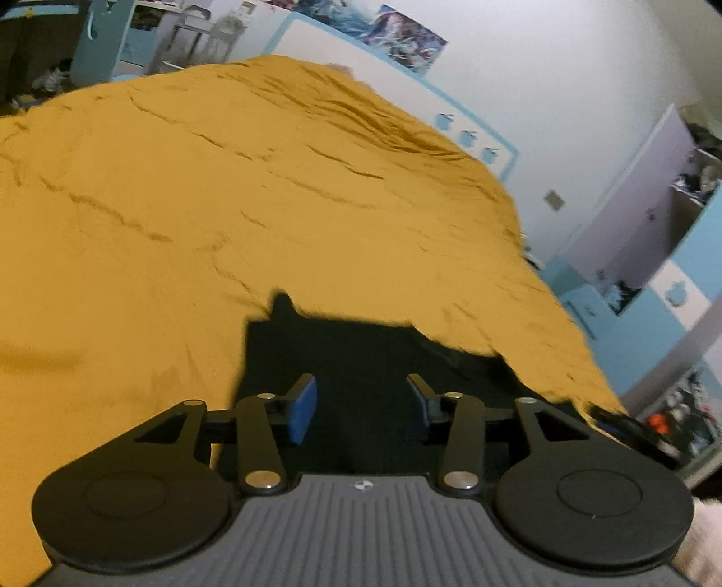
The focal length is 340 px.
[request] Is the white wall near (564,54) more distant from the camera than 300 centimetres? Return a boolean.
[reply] false
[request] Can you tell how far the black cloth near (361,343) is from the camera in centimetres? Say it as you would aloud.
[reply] thirty-four centimetres
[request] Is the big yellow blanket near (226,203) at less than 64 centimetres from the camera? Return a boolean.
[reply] true
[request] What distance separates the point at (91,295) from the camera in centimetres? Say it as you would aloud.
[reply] twenty-one centimetres
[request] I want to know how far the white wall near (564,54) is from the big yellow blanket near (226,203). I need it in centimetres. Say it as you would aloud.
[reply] two hundred twenty-four centimetres
